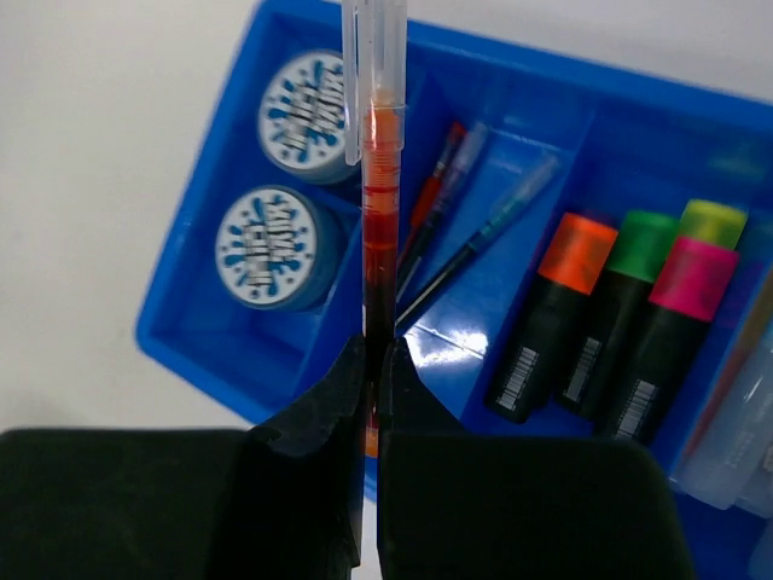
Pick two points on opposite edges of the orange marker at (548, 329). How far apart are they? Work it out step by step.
Real size ≈ 10.3 cm
Endpoints: (513, 419), (592, 220)
Apparent size = √((592 - 513)² + (419 - 220)²) = 214 px
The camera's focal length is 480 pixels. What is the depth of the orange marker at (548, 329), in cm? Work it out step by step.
Depth = focal length × real size / apparent size = 480 × 10.3 / 214 = 23.1 cm
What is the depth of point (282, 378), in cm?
26.0
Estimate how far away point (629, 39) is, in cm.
25.5
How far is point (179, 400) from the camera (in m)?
0.342
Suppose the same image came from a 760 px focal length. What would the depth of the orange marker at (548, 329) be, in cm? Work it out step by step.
Depth = focal length × real size / apparent size = 760 × 10.3 / 214 = 36.6 cm
